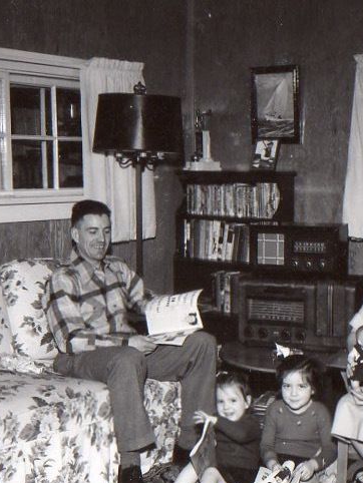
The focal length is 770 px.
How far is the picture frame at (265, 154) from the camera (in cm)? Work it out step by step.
Opposite edges: (265, 138), (265, 169)
True span ~ 18.8 cm
Span in the image = 169 - 138 = 31 px
Depth = focal length * true span / span in the image = 770 * 18.8 / 31 = 467.0 cm
